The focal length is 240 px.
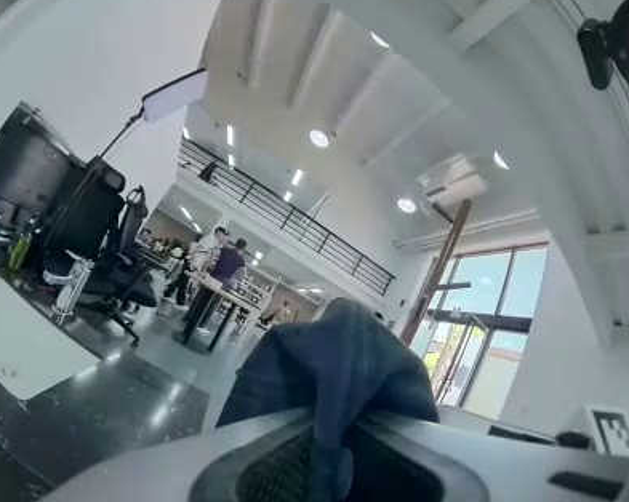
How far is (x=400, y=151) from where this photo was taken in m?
5.891

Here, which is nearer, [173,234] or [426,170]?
[426,170]

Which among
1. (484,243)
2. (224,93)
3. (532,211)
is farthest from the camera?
(224,93)

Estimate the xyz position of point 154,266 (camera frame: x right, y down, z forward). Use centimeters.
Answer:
(-133.2, 9.4, 183.5)

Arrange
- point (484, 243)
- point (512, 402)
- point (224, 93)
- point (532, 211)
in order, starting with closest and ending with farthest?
point (512, 402), point (532, 211), point (484, 243), point (224, 93)

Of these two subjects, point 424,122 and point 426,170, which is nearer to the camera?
point 424,122

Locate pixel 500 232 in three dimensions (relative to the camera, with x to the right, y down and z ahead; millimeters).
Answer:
(4377, -565, 4892)

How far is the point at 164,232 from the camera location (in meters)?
6.941

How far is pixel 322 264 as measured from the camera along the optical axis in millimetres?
6690

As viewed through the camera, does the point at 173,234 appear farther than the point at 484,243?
Yes

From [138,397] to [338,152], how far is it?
7.402 m

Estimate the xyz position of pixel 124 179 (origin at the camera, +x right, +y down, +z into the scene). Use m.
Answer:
(-1.585, -0.638, 1.757)

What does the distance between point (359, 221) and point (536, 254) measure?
15.782 ft

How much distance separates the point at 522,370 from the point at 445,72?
4.542 meters

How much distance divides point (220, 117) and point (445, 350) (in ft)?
28.141

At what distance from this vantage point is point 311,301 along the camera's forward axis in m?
7.587

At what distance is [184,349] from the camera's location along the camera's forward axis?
251.6 centimetres

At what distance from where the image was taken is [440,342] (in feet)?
15.999

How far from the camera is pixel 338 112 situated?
611.8 centimetres

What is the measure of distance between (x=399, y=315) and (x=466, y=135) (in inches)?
187.82

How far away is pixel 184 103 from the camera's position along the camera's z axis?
4.690ft

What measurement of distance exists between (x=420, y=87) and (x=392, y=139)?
1.525 metres

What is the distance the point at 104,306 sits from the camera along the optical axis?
5.754ft
